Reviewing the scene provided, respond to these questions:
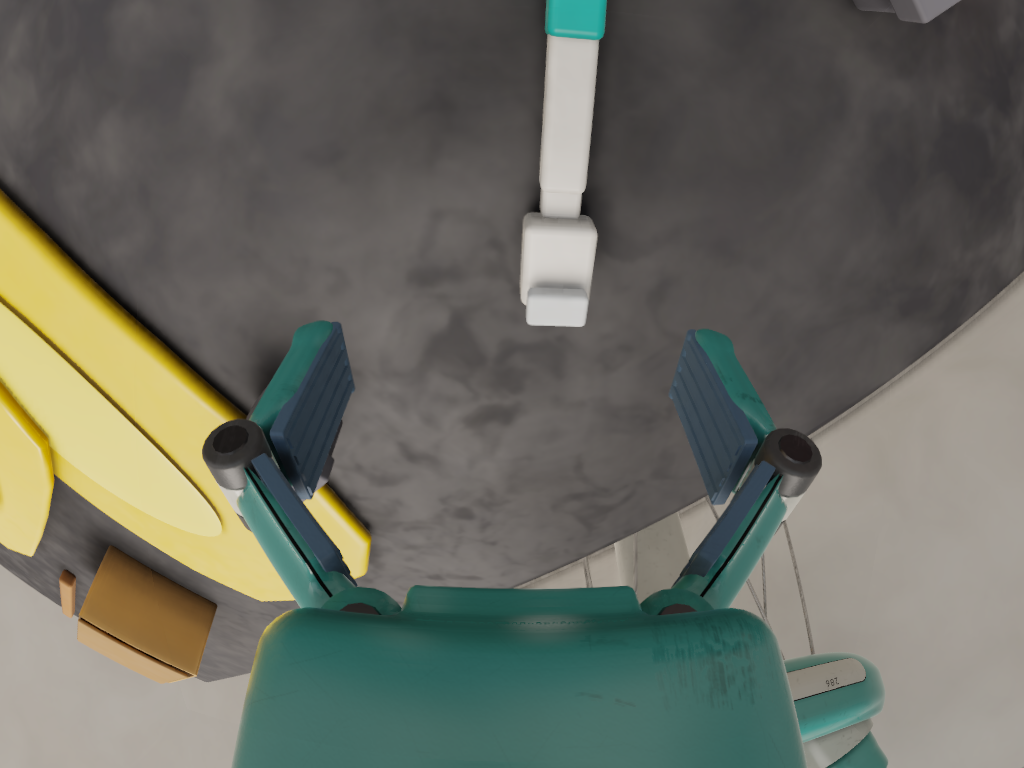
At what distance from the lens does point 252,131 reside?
146 mm

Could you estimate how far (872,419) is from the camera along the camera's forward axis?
1.208 m

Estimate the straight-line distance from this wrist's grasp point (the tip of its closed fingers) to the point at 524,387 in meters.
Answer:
0.092

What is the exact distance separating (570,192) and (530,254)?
0.026 m

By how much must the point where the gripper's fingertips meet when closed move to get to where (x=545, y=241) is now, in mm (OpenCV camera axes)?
(11, -42, 26)

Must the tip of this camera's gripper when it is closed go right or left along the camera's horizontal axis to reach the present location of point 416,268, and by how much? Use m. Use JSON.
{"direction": "left", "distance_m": 0.039}

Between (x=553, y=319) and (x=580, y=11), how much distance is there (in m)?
0.107

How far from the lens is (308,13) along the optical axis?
120 millimetres

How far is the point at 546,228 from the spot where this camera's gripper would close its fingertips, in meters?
0.053

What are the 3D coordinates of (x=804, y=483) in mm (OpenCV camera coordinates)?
(63, 21, 88)

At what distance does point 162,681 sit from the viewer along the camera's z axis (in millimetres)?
406

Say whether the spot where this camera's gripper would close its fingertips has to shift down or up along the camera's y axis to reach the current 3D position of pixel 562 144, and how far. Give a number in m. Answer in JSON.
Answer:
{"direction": "up", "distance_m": 0.071}

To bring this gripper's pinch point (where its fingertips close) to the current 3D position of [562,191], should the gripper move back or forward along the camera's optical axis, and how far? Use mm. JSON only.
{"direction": "forward", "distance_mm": 20}

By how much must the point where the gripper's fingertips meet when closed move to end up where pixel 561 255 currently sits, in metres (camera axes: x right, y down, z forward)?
(0.017, -0.038, 0.029)

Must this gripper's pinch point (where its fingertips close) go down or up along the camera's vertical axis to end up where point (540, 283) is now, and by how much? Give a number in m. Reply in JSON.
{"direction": "up", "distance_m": 0.029}

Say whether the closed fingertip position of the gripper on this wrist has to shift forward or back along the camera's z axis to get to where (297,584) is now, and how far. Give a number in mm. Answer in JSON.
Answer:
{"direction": "back", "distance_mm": 61}

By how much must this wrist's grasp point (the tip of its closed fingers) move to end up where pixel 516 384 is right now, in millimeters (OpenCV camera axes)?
(1, 8, 90)

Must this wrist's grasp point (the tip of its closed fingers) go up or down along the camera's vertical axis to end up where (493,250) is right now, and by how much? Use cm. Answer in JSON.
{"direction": "up", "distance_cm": 4.4}

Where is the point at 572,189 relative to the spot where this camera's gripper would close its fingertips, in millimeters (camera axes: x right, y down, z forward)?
(20, -59, 19)
